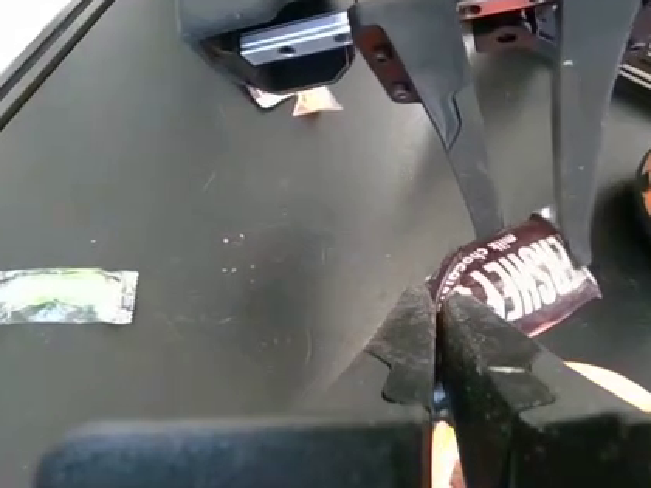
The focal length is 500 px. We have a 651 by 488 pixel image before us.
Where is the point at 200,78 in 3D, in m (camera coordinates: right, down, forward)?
(-0.093, -0.126, 0.391)

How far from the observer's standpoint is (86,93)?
1.199ft

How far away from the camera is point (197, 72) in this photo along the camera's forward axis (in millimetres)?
392

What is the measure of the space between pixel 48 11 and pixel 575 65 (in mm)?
397

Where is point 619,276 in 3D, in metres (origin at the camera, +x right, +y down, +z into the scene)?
(0.244, 0.027, 0.393)

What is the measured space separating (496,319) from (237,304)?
0.255 metres

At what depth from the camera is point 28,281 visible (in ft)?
1.004

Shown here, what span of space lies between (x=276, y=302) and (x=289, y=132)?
13.5 cm

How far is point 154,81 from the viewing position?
38.1 cm

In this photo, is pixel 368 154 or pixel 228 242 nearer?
pixel 228 242

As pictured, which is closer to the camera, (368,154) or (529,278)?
(529,278)

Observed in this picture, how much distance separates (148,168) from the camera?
0.351 meters

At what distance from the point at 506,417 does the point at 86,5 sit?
1.443 ft

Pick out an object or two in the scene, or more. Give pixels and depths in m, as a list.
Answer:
- green candy [55,296]: 0.305 m

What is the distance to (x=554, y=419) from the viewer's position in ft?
0.177

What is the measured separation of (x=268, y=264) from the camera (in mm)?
339

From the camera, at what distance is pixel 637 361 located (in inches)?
14.27
